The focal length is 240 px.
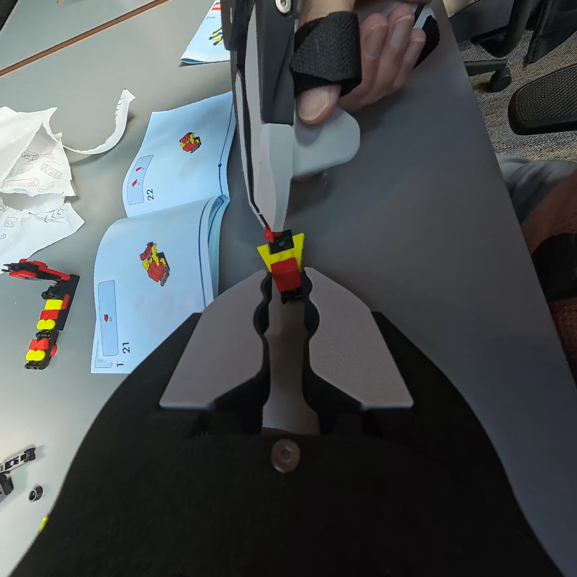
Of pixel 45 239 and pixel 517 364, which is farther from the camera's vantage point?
pixel 45 239

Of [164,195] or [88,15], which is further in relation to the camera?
[88,15]

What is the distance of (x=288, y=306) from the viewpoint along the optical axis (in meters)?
0.155

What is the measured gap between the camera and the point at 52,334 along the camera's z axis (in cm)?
19.4

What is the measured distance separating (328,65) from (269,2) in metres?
0.029

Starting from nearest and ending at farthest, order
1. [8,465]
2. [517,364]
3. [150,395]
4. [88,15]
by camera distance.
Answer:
1. [150,395]
2. [517,364]
3. [8,465]
4. [88,15]

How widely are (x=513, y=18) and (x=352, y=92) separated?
2.392 ft

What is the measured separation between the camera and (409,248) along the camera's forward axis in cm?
14.7

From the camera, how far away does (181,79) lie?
0.883 ft

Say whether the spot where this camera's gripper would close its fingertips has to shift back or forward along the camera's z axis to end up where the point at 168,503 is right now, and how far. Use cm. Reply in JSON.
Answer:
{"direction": "back", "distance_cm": 10.1}

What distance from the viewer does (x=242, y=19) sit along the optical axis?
115 mm

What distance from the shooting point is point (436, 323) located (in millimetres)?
131

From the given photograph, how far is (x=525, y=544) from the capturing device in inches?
1.64

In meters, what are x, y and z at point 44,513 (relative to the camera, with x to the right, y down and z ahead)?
(-0.156, 0.144, 0.155)

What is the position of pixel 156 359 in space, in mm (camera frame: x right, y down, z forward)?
(-41, 22, 74)

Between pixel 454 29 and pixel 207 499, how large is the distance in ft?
3.082

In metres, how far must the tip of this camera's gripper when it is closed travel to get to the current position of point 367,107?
0.152

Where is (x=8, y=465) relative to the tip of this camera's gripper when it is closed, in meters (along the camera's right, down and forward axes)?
(-0.195, 0.133, 0.026)

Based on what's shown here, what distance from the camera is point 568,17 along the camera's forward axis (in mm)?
543

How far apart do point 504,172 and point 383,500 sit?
35.7 cm

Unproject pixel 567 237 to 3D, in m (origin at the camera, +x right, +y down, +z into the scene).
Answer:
(0.136, -0.025, 0.118)

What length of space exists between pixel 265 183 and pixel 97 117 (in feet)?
1.032

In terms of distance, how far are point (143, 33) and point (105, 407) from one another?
0.485 m

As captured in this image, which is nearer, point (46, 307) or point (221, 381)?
point (221, 381)

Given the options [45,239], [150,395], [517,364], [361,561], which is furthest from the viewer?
[45,239]

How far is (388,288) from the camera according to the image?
0.468 ft

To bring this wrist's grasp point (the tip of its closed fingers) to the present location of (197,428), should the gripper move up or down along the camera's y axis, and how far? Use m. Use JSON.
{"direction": "down", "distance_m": 0.044}
